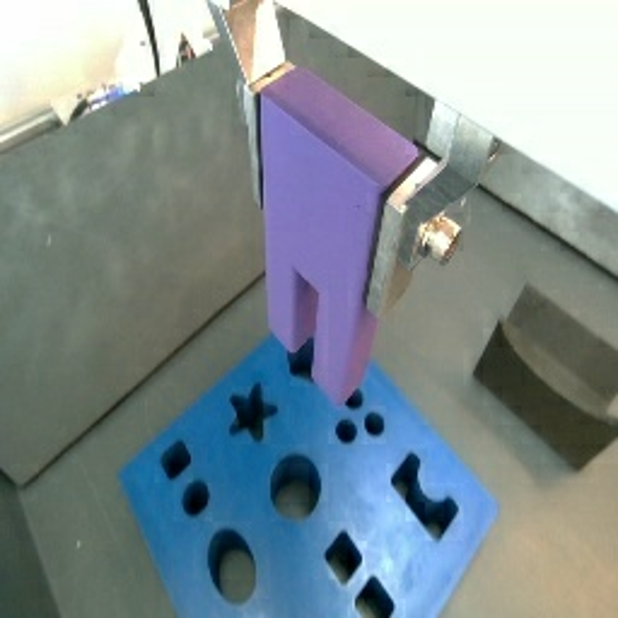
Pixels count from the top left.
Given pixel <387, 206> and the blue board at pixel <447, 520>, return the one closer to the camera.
pixel <387, 206>

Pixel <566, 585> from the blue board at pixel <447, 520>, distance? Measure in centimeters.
11.1

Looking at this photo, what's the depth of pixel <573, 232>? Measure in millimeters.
541

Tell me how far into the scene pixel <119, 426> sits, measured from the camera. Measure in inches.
15.4

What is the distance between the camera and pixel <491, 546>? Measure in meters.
0.336

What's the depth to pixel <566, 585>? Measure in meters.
0.321

